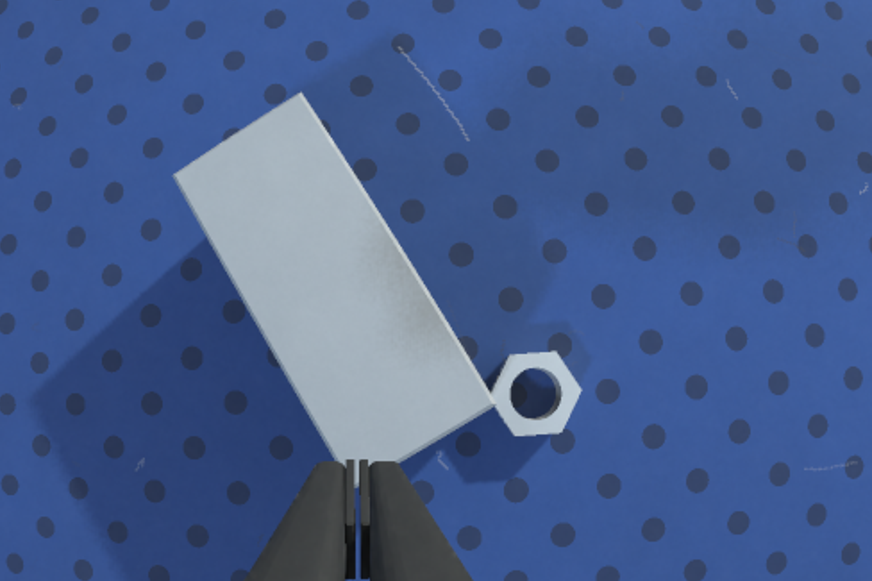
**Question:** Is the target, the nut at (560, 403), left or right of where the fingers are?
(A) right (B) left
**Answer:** A

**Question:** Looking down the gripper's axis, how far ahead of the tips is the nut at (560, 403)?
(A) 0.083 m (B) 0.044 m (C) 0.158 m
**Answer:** A

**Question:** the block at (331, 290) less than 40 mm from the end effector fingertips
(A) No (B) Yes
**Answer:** A

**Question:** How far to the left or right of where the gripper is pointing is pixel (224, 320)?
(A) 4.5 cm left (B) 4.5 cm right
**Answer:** A

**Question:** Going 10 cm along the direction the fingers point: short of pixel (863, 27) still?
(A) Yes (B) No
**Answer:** A

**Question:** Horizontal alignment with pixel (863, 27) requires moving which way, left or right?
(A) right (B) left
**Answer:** A

